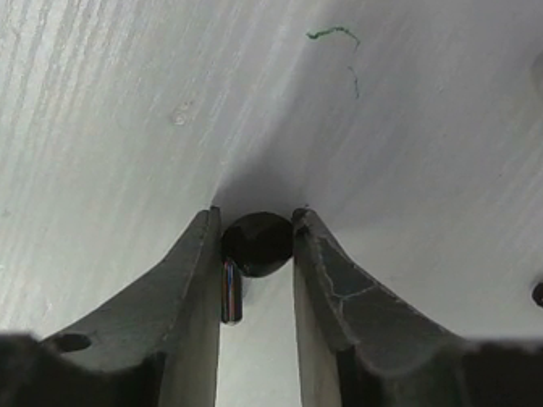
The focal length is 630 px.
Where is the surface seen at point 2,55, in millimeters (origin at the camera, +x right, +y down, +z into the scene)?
(-60, -33, 136)

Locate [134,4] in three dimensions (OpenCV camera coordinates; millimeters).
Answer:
(-29, -42, 129)

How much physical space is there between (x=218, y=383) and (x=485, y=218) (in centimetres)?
8.5

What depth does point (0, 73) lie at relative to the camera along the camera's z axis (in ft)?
0.454

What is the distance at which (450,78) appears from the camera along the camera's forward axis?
132 millimetres

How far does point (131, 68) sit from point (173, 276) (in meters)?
0.055

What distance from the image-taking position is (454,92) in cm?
13.4

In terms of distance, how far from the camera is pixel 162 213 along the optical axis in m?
0.153

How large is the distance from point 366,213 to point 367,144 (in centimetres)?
1.8

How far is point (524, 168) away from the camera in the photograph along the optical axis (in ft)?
0.463

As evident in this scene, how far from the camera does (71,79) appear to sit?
13.8 centimetres

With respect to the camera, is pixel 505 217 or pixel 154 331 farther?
pixel 505 217

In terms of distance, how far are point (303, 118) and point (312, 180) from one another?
0.60 inches

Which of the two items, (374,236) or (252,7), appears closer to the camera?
(252,7)

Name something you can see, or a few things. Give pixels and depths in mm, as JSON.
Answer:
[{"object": "small black earbud", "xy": [262, 243], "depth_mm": 149}]

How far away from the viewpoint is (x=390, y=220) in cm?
15.0

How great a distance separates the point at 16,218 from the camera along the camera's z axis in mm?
157
